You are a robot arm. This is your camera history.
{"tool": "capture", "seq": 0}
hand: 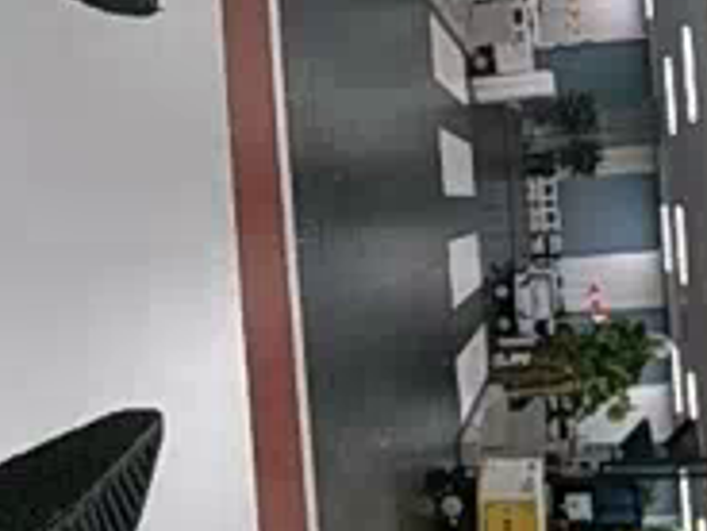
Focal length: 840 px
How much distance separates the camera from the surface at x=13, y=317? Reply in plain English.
The scene depth at the surface at x=13, y=317 is 43.0 centimeters.

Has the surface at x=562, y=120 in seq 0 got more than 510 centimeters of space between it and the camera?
Yes

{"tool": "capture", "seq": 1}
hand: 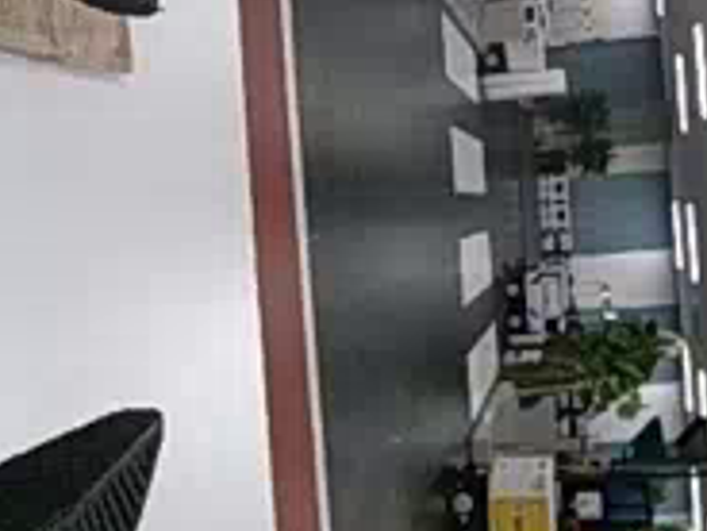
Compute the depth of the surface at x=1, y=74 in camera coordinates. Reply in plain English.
The range from the camera to the surface at x=1, y=74 is 41.4 centimeters.

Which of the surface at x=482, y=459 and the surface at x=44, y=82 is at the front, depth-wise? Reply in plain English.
Between the surface at x=482, y=459 and the surface at x=44, y=82, the lens is nearest to the surface at x=44, y=82.

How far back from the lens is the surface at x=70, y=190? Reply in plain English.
In camera coordinates, the surface at x=70, y=190 has a depth of 45.9 centimeters.

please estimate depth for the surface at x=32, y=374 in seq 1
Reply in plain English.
The z-distance from the camera to the surface at x=32, y=374 in seq 1 is 42.5 centimeters.

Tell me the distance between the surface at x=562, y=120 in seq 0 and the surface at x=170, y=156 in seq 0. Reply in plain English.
In the real scene, the surface at x=562, y=120 in seq 0 and the surface at x=170, y=156 in seq 0 are separated by 989.5 centimeters, point to point.

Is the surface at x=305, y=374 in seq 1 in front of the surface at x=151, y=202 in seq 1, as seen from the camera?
No

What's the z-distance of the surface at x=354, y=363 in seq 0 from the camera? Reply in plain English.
From the lens, the surface at x=354, y=363 in seq 0 is about 402.8 centimeters away.

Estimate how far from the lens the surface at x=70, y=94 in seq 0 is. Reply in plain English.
From where the picture was taken, the surface at x=70, y=94 in seq 0 is about 48.1 centimeters away.

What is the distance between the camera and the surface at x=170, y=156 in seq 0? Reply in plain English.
The range from the camera to the surface at x=170, y=156 in seq 0 is 58.5 centimeters.

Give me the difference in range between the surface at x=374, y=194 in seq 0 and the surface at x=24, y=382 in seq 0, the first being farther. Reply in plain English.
Subtracting the depth of the surface at x=24, y=382 in seq 0 from that of the surface at x=374, y=194 in seq 0 gives 413.8 centimeters.

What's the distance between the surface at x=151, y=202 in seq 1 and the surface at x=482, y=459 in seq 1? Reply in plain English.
Between the surface at x=151, y=202 in seq 1 and the surface at x=482, y=459 in seq 1, the distance is 636.1 centimeters.

